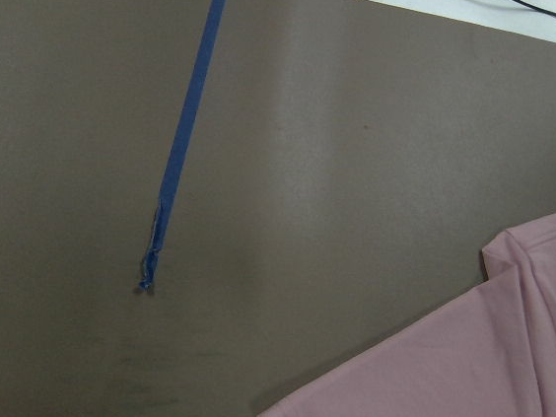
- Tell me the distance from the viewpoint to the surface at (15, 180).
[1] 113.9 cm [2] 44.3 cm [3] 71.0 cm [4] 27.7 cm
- 4
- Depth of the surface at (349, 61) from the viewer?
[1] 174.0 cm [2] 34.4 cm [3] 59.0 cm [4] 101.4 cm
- 2
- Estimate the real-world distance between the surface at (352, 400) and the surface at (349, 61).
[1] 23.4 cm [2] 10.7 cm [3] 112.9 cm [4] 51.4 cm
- 1
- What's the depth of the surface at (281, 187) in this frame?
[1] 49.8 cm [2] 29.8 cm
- 2
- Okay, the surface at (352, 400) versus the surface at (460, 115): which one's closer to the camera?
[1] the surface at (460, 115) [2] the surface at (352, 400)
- 2
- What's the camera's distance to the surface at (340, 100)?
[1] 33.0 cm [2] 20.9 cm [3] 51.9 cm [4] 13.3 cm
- 1
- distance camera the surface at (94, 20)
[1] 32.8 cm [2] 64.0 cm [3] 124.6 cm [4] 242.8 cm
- 1
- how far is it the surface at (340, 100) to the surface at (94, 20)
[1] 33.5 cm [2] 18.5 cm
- 2
